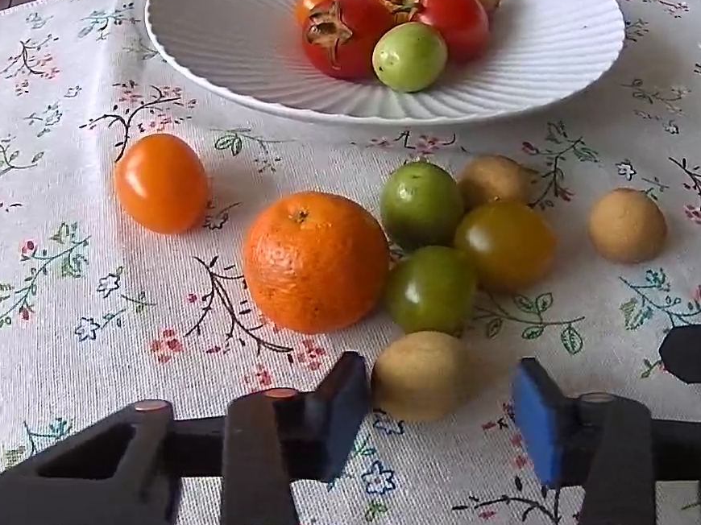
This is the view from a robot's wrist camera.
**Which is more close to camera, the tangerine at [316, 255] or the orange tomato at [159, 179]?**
the tangerine

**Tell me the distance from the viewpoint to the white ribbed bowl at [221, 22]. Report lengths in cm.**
23.4 cm

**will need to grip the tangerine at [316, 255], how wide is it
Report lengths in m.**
0.040 m

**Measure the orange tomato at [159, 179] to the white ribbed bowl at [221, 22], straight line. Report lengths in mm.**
91 mm

